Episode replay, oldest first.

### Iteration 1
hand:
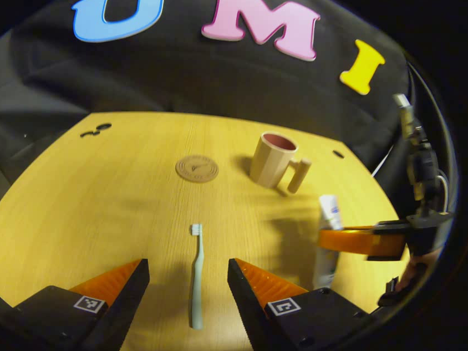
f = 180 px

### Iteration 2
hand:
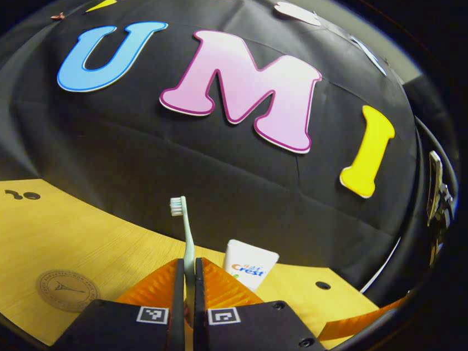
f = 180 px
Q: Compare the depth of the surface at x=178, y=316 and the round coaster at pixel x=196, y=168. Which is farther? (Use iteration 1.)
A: The round coaster at pixel x=196, y=168
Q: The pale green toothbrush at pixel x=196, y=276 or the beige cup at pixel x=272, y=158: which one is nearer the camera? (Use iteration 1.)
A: The pale green toothbrush

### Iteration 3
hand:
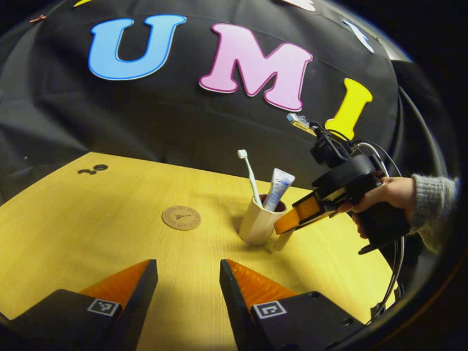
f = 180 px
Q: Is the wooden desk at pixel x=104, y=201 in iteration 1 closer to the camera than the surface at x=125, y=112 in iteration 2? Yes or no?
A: Yes
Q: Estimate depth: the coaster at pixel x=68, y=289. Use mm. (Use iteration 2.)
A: 103 millimeters
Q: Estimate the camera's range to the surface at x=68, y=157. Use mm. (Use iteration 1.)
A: 299 millimeters
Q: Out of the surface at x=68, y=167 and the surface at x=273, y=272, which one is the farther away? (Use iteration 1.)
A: The surface at x=68, y=167
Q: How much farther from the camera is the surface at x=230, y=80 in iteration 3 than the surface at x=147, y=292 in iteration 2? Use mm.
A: 401 millimeters
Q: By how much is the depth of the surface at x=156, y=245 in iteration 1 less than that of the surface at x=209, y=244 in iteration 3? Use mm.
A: 108 millimeters
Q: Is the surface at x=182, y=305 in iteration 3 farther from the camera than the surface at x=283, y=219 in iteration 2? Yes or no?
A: No
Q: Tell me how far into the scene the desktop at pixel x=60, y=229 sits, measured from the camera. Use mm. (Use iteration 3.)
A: 203 millimeters
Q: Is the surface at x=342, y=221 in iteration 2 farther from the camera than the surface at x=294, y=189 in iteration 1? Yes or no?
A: Yes
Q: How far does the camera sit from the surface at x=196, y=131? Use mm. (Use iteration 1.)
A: 502 millimeters
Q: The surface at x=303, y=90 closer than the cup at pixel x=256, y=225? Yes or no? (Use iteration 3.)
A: No
